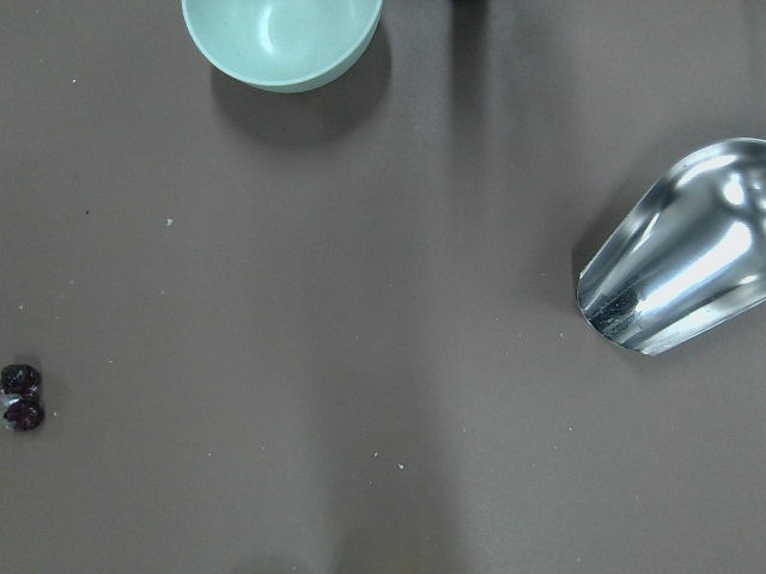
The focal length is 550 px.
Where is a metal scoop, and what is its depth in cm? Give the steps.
Position in the image: (679, 268)
Endpoints: (653, 187), (722, 321)
Span in pixels = sqrt((722 - 653)**2 + (321 - 187)**2) = 151 px
Actual span ~ 9.3 cm
Depth = focal length * actual span / span in pixels = 550 * 9.3 / 151 = 33.9 cm
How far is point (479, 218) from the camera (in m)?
0.38
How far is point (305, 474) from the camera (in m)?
0.39
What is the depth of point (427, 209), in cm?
38.8
